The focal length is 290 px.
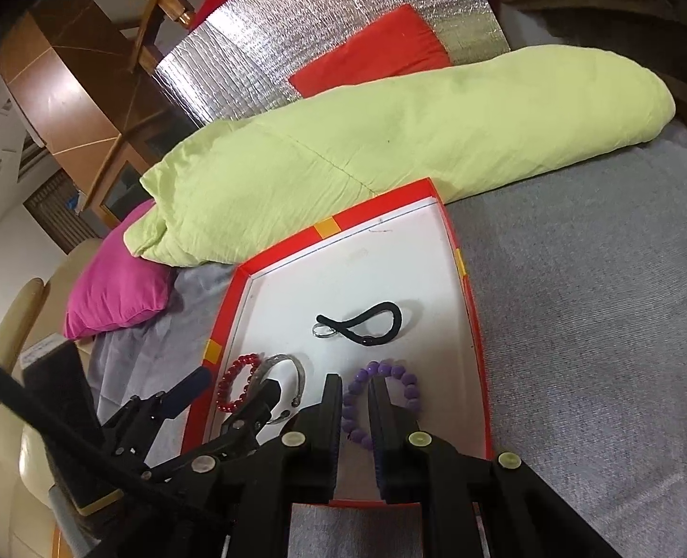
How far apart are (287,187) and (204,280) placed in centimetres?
28.3

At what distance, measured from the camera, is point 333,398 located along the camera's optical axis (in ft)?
0.325

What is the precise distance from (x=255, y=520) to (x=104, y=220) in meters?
1.283

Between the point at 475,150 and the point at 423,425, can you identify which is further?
the point at 475,150

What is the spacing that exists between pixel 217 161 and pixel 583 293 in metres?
0.419

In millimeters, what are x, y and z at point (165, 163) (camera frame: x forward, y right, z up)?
(429, -320, 215)

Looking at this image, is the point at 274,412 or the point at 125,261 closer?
the point at 274,412

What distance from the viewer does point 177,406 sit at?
0.576 feet

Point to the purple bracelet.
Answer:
[395,376]

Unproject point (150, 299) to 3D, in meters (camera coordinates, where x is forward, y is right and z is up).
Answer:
(0.473, -0.372, -0.031)

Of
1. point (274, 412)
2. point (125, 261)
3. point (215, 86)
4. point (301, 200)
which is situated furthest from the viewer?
point (215, 86)

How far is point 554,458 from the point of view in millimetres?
97

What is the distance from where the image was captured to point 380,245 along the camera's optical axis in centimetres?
27.9

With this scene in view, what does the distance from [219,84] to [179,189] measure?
1.997ft

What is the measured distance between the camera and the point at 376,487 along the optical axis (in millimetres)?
137

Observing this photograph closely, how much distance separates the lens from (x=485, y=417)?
13.1 centimetres

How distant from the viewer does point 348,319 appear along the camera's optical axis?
0.780ft

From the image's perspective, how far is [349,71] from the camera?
0.633 meters
